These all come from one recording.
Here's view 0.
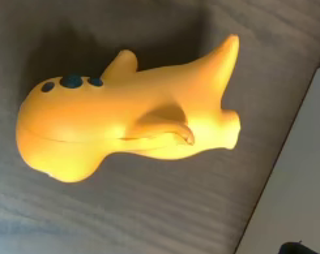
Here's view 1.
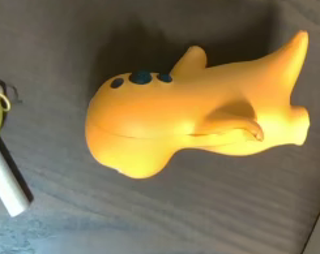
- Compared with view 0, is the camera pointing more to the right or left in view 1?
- left
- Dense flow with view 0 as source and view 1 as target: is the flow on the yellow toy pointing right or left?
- right
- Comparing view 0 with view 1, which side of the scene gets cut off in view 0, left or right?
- left
